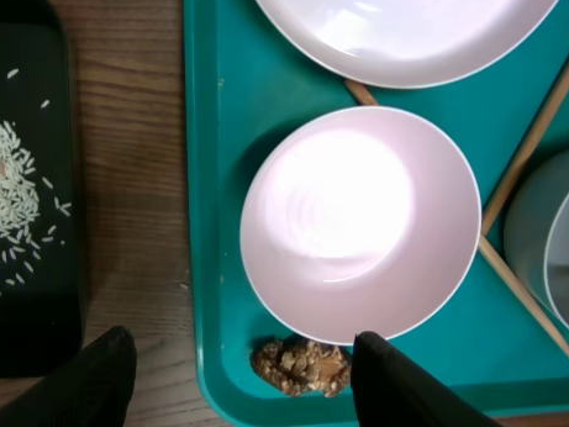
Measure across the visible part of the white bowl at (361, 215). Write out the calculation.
Actual size ≈ 12.1 cm
Opposite edges: (241, 225), (479, 225)
Size in the image = 479 − 241 = 238 px
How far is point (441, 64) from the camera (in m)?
0.214
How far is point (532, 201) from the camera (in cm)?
22.0
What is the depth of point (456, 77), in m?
0.207
